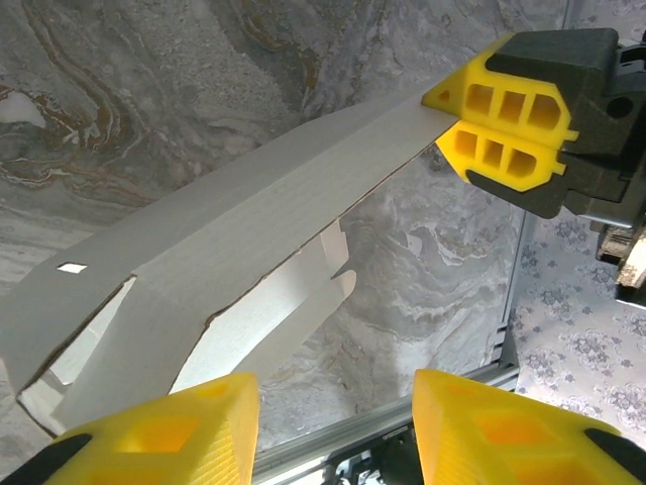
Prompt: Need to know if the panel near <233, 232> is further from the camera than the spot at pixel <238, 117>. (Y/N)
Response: N.

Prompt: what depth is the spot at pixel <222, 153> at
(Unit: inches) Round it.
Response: 12

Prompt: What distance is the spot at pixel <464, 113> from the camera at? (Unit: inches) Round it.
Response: 6

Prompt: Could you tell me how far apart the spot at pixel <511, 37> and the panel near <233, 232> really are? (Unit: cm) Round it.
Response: 13

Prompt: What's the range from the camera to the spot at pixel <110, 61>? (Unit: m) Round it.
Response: 0.24

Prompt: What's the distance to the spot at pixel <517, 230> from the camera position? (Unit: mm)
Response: 582

